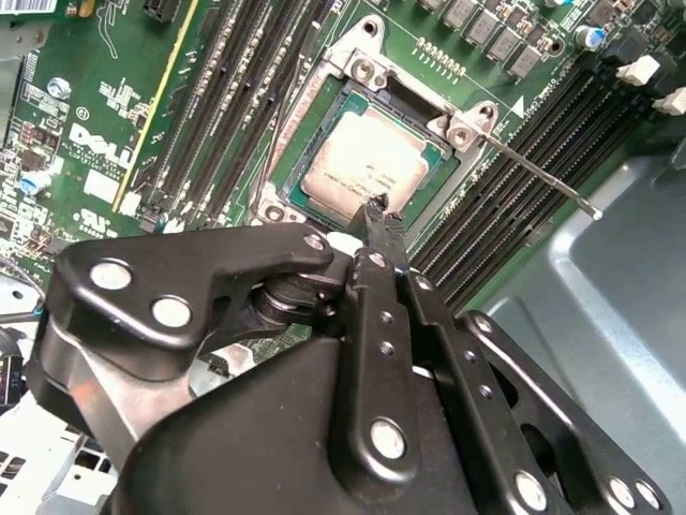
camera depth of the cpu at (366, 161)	17 centimeters
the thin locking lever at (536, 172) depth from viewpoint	14 centimeters
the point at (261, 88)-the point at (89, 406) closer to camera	the point at (89, 406)
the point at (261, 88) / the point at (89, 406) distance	13 centimeters
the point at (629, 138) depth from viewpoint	17 centimeters
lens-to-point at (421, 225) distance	19 centimeters
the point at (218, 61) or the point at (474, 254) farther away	the point at (474, 254)
